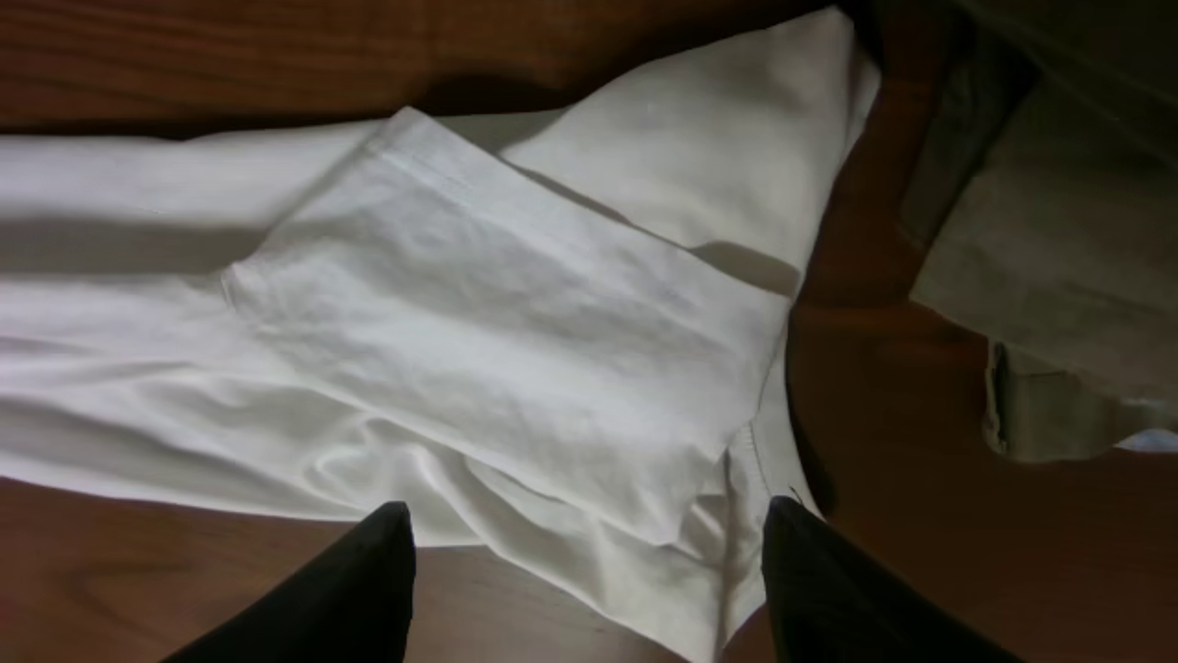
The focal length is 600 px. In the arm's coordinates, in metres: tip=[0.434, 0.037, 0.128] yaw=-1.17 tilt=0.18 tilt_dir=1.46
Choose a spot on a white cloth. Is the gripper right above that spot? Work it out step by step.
White cloth: at (464, 352)
Spot straight below the gripper: (638, 318)
Error right in the picture ≈ -0.060 m
Error up in the picture ≈ -0.015 m
Picture right, in the arm's axes = (cos(yaw), sin(yaw)) = (cos(-1.17), sin(-1.17)) = (0.390, -0.921)
Picture up, in the arm's axes = (-sin(yaw), cos(yaw)) = (0.921, 0.390)
Move = error right × picture right + error up × picture up = -0.060 × (0.390, -0.921) + (-0.015) × (0.921, 0.390) = (-0.037, 0.049) m
Goal = tip + move = (0.434, 0.037) + (-0.037, 0.049) = (0.397, 0.086) m
Length of the move = √((-0.037)² + 0.049²) = 0.061 m
Lined up (within 0.02 m)? 0.061 ≥ 0.02, so no
